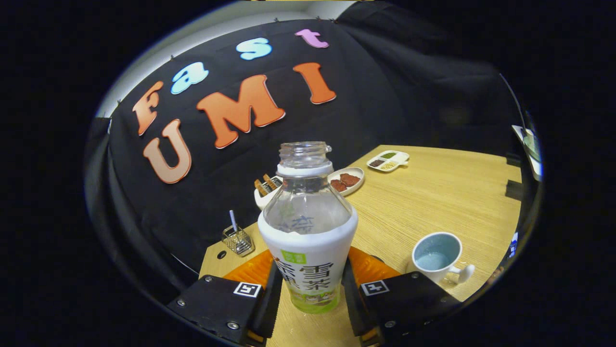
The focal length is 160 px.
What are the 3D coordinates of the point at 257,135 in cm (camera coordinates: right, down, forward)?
(-23.1, -21.0, 60.3)

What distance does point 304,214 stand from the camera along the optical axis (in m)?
0.083

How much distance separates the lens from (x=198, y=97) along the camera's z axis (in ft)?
1.510

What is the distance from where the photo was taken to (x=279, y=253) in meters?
0.084

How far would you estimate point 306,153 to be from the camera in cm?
8.7

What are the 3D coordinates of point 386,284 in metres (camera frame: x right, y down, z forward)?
(0.043, 0.070, 0.065)

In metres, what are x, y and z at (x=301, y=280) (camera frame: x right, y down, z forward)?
(-0.008, 0.085, 0.094)

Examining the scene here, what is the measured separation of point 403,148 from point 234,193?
81.2 centimetres

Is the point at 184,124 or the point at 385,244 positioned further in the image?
the point at 184,124

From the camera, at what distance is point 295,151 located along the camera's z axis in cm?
8.7

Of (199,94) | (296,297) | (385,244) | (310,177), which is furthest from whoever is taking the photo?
(199,94)

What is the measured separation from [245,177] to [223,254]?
1.204ft

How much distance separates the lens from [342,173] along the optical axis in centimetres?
65.2

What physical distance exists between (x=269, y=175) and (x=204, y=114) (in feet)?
1.410

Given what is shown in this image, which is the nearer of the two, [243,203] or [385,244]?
[385,244]

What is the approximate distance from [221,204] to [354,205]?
541mm

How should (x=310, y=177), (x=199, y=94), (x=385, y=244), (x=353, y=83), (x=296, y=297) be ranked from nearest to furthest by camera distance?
(x=310, y=177), (x=296, y=297), (x=385, y=244), (x=199, y=94), (x=353, y=83)

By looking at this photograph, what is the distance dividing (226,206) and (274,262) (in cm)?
60.8

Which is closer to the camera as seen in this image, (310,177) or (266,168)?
(310,177)

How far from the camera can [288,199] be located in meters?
0.089

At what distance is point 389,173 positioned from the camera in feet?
1.704

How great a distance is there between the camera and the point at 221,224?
60.9 centimetres

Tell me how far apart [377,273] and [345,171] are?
23.15 inches
